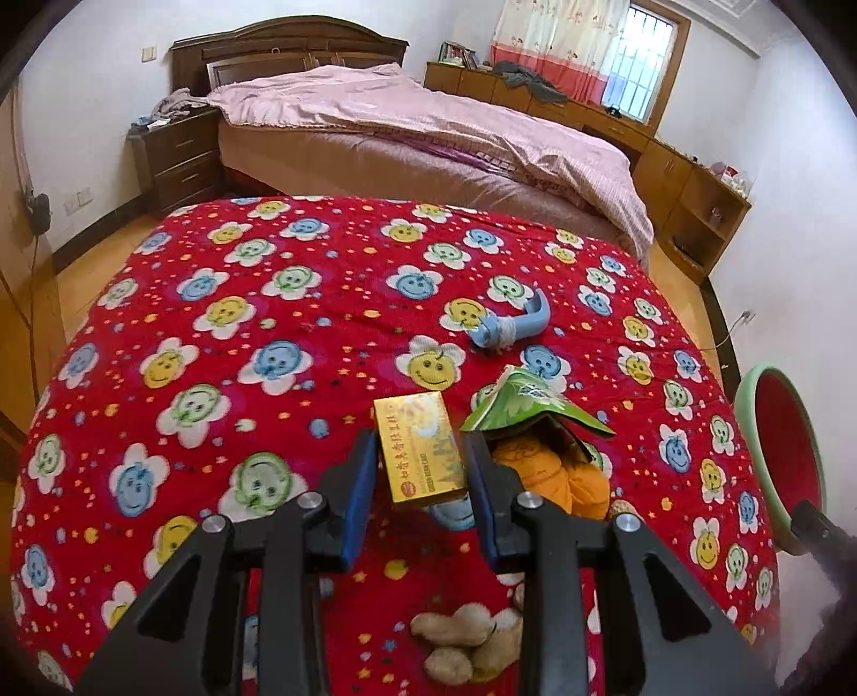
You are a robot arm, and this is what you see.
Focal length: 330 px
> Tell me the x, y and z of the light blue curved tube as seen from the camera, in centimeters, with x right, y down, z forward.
(7.0, -2.0, 20.1)
